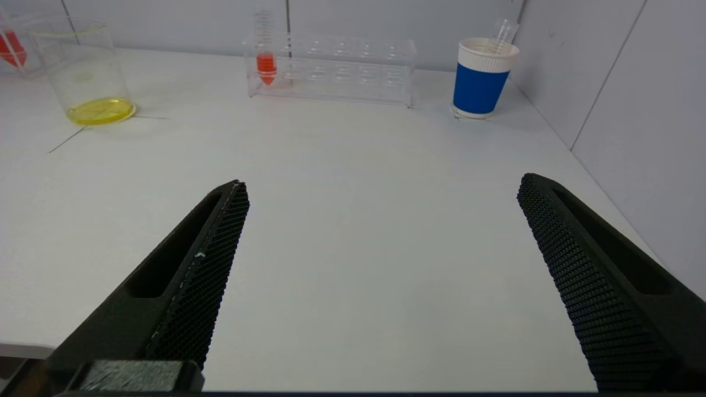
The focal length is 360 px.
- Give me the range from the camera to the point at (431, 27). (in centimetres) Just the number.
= 62.4
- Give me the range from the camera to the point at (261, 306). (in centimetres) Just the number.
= 24.6
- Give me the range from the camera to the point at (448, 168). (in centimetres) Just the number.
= 39.8
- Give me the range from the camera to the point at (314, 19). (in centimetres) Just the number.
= 62.4
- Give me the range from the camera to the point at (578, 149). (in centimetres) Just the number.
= 43.3
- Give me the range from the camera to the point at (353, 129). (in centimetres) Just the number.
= 45.6
